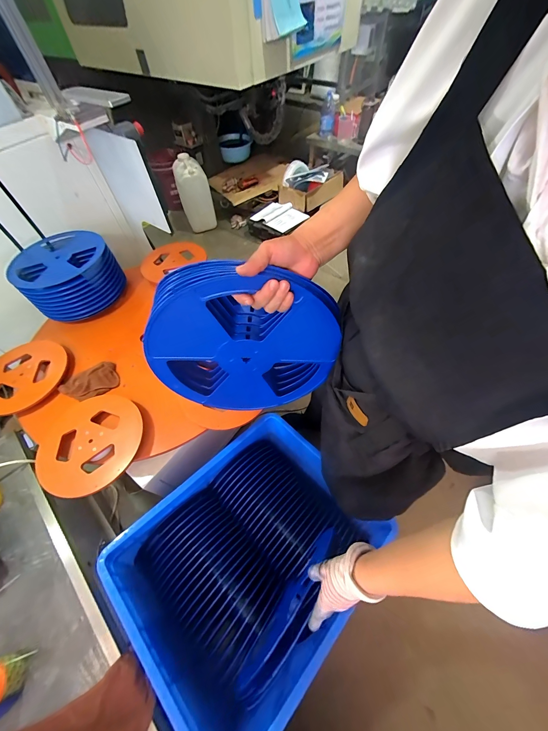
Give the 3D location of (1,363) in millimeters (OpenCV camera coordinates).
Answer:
(-905, -7, 907)

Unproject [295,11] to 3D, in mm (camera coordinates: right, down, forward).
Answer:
(115, -1861, 1434)

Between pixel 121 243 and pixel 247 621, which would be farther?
pixel 121 243

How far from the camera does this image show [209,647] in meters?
0.606

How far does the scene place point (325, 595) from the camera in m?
0.429

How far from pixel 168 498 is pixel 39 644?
35.7 centimetres

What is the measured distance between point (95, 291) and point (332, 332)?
96.8cm

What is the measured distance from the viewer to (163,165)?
2.175 m

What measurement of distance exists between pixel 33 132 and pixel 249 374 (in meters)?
1.225

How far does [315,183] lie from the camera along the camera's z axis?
201.5 cm

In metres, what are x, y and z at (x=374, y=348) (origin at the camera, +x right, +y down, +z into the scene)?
(0.103, -0.018, 0.279)

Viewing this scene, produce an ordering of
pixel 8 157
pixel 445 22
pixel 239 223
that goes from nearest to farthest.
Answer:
pixel 445 22
pixel 8 157
pixel 239 223

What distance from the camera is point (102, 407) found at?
792mm

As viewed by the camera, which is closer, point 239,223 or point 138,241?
point 138,241

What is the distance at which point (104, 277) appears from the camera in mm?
1015

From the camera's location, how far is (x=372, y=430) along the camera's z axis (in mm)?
401

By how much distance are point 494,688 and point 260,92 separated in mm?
3441

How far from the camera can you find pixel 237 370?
1.643 ft

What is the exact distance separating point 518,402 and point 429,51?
0.844 feet

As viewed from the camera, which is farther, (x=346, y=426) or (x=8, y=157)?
(x=8, y=157)

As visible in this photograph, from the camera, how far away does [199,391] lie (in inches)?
20.95

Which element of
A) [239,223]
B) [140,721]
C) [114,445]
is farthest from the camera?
[239,223]

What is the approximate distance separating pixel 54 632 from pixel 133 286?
1.116 meters
